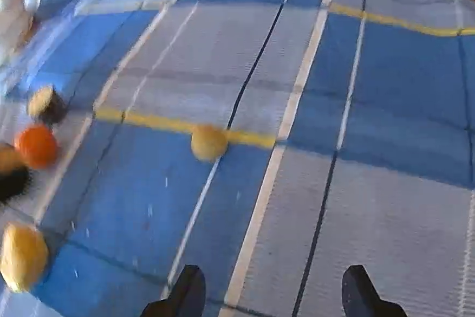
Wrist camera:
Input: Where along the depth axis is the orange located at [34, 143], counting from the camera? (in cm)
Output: I'd say 21.6 cm.
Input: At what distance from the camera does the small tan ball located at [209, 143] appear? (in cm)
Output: Estimated at 21.5 cm.
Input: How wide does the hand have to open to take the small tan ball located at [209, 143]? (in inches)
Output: 1.0 in wide.
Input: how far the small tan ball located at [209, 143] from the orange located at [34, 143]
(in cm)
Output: It's about 14.9 cm.
